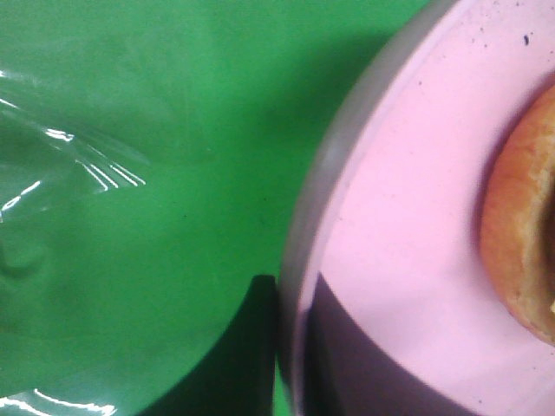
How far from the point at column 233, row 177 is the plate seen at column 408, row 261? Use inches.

Approximately 3.9 in.

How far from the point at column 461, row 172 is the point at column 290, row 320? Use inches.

Approximately 2.9 in.

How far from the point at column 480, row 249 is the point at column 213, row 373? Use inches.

Approximately 4.3 in.

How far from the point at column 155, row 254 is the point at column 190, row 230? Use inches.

Approximately 0.7 in.

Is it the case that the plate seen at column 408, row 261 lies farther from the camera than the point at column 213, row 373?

yes

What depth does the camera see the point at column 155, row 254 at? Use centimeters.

It's 19.6 cm away.

